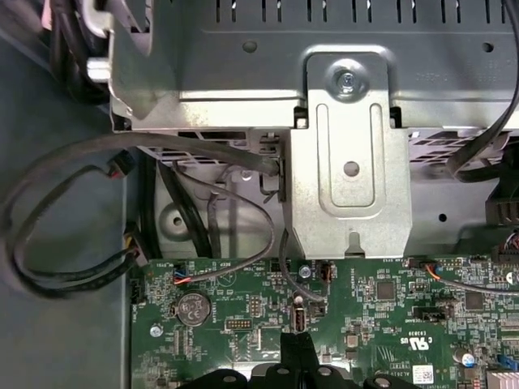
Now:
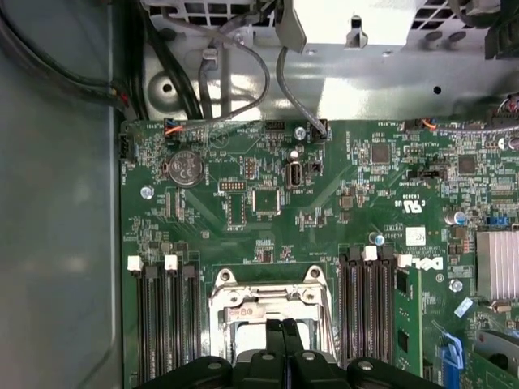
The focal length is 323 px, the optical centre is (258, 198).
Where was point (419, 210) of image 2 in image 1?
[426, 347]
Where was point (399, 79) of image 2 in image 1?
hidden
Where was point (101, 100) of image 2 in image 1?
[113, 277]
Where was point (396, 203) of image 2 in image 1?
[402, 341]
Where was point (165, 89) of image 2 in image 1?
[176, 221]
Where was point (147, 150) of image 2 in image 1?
[157, 288]
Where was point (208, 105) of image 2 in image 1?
[216, 238]
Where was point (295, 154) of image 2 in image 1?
[299, 298]
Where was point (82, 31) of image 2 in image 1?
[97, 202]
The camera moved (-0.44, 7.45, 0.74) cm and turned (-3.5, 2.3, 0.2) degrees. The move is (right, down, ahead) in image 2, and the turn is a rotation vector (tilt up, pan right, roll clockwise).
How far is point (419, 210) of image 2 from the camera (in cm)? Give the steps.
Match in image 1: (426, 347)
Lens distortion: small
Corrected for the turn = (426, 347) rotated by (3.5, -2.3, -0.2) degrees = (406, 321)
Parallax in y = 321 − 210 = 111 px
Pixels from centre = 321 − 198 = 123 px
Depth = (focal length × move down − pixels from centre × move ahead) / parallax = (323 × 7.45 − 123 × 0.74) / 111 = (2406.35 − 91.02) / 111 = 2315.33 / 111 = 20.9 cm
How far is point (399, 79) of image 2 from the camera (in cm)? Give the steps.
Match in image 1: hidden, so can't triangulate
Depth ≈ 21.8 cm
